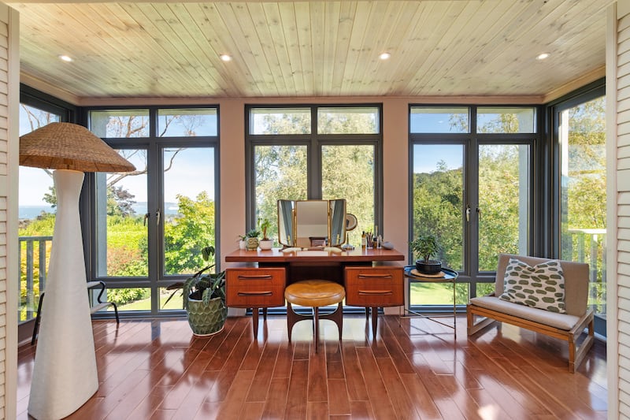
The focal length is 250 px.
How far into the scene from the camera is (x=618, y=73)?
1.28 meters

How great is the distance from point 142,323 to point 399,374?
286cm

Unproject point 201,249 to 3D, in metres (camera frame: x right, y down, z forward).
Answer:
(-1.46, 0.50, 3.21)

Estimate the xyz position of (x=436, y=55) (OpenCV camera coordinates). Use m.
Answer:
(1.08, -1.38, 2.23)

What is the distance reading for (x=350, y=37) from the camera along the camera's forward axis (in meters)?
1.97

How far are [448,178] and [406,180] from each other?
58 centimetres

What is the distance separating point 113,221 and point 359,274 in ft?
10.1

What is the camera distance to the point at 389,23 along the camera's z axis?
1.83 m

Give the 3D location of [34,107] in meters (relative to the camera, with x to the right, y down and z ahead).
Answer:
(-2.98, -1.09, 2.66)

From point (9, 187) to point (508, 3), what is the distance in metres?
3.13

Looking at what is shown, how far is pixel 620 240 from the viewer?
4.23ft

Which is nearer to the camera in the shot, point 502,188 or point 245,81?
point 245,81

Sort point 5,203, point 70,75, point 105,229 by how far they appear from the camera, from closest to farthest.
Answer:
point 5,203, point 70,75, point 105,229

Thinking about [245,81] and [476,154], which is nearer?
[245,81]

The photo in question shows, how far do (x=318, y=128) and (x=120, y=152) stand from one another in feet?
8.25

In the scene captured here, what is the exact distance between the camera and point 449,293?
321cm

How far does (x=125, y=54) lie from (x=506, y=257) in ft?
14.0

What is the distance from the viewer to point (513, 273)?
8.38 feet

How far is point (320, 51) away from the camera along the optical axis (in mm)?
2152

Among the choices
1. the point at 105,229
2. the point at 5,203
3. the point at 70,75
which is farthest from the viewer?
the point at 105,229

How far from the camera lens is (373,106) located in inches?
124

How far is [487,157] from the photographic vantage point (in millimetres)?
3186
